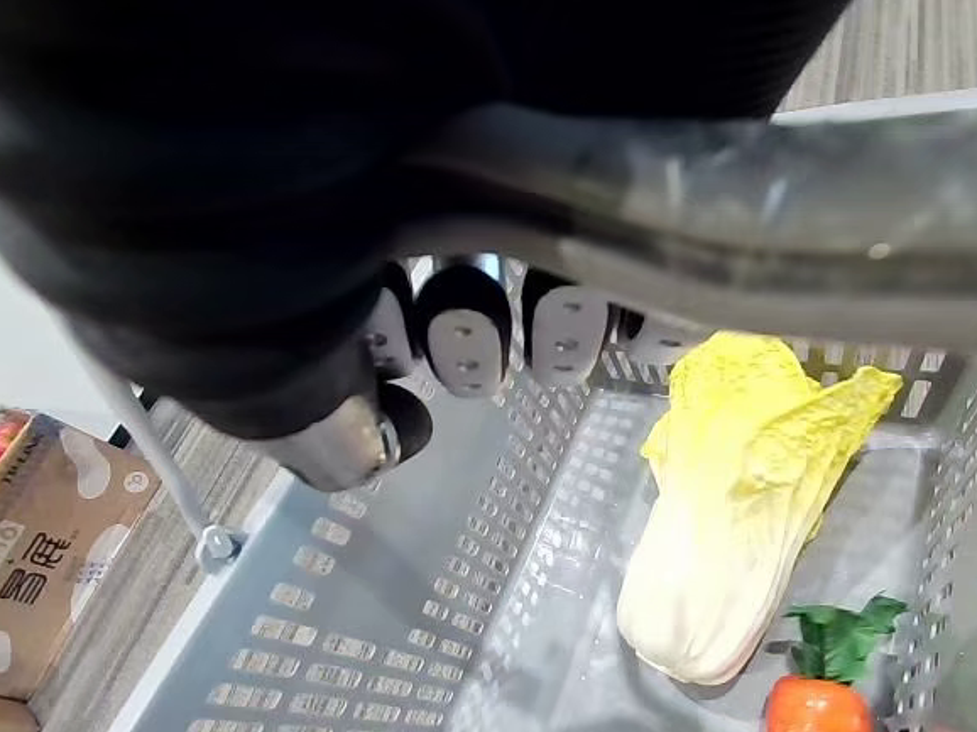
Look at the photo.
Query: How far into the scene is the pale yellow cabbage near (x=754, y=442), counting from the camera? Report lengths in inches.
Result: Roughly 10.6 inches.
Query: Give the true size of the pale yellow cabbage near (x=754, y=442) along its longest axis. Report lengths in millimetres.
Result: It measures roughly 178 millimetres.
